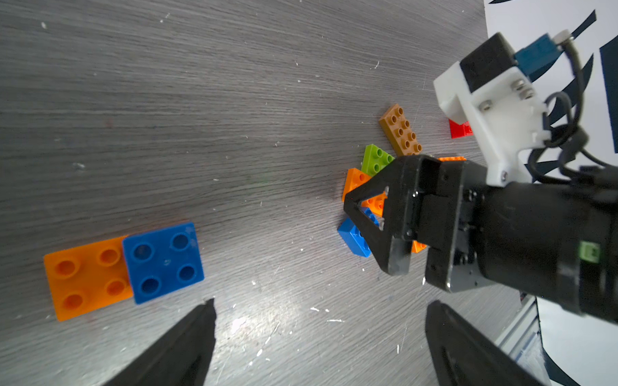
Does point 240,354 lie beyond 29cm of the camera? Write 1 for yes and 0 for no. 0
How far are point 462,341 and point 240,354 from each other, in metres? 0.151m
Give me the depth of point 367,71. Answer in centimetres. 25.1cm
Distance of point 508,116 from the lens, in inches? 5.4in
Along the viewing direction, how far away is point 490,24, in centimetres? 47.6cm
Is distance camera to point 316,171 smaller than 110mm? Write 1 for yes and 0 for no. 0
